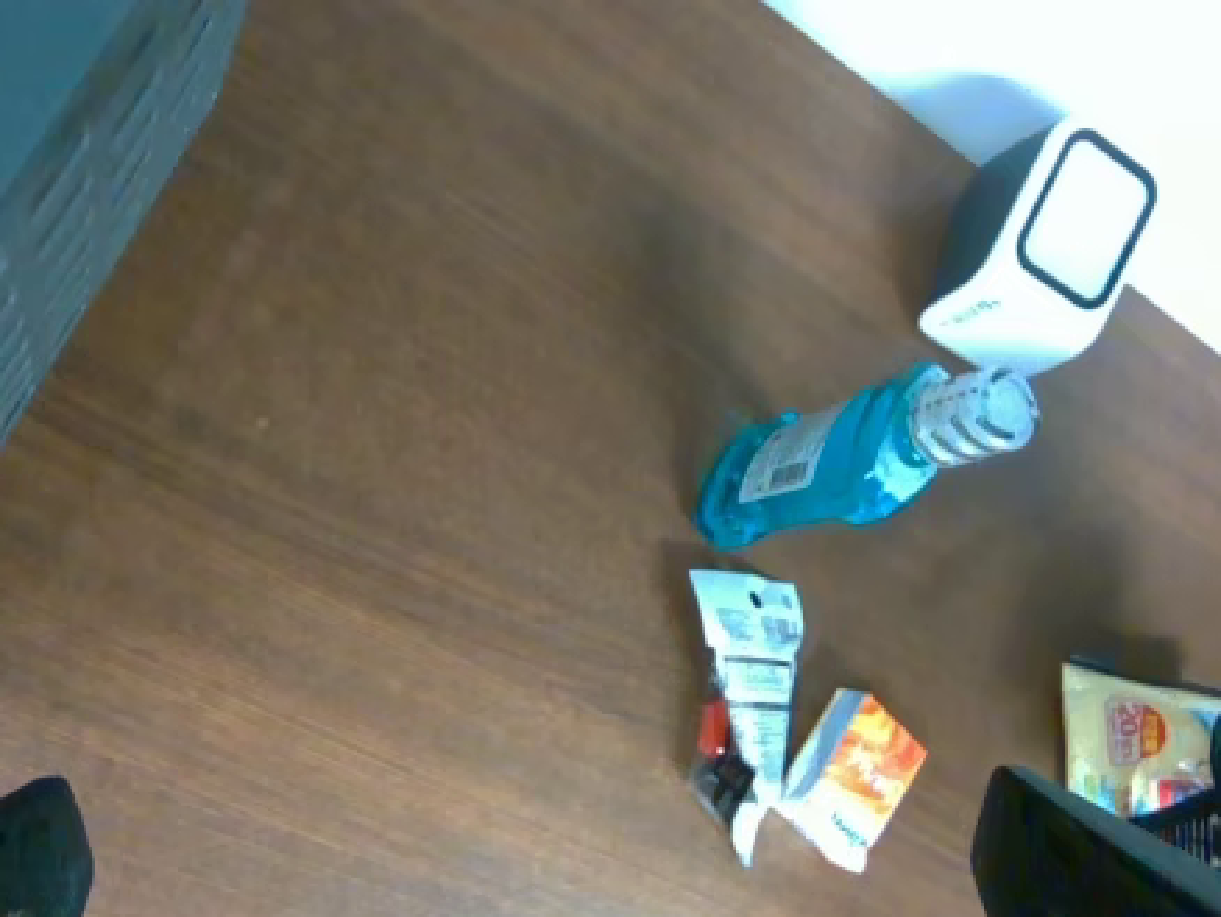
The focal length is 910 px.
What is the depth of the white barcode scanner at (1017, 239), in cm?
50.8
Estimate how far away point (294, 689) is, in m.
0.39
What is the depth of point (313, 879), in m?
0.38
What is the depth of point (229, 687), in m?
0.38
